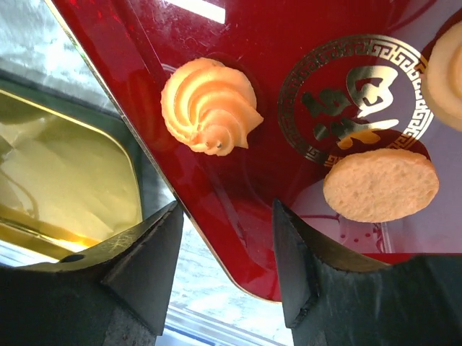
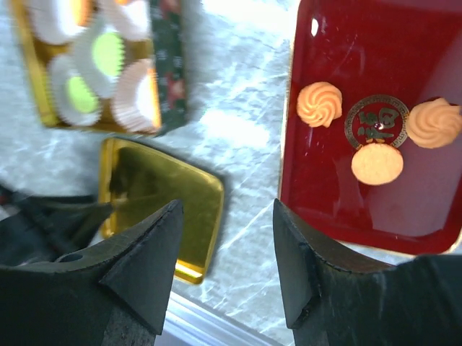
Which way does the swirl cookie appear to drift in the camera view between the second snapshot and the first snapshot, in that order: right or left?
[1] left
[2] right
[1]
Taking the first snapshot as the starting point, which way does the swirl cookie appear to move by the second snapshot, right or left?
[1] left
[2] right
[2]
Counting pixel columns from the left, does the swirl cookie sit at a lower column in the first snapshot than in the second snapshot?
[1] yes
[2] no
[1]
